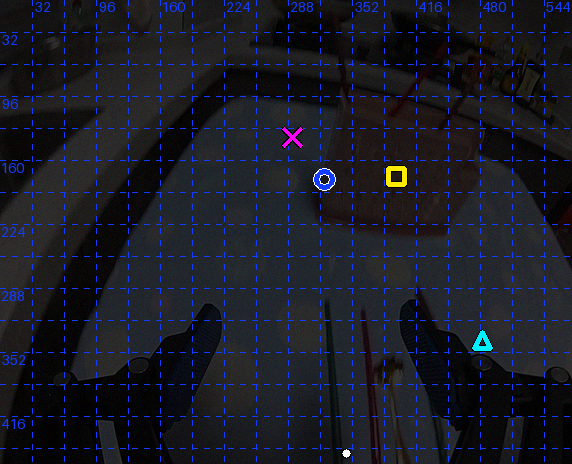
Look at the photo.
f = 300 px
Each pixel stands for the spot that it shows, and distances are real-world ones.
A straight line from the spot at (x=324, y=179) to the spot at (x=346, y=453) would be 28cm long.
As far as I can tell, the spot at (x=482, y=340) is 25cm from the camera.
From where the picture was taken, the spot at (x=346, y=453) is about 18cm away.
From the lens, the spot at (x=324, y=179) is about 33cm away.
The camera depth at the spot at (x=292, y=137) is 46cm.
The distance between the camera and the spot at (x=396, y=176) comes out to 28cm.
